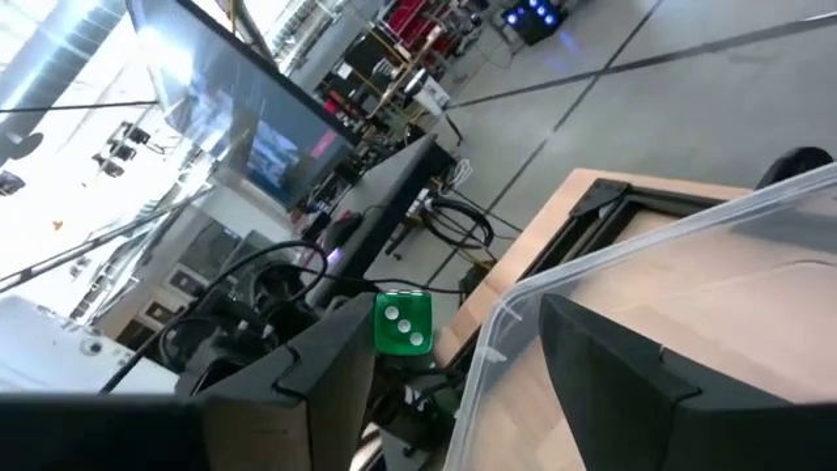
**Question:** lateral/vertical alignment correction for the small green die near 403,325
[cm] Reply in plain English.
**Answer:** Lining up the fingers on the small green die near 403,325 means moving them 1.4 centimeters to the left and 0.2 centimeters down.

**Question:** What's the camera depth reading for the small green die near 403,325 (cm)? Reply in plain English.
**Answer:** Relative to the camera, the small green die near 403,325 sits at a depth of 10.6 centimeters.

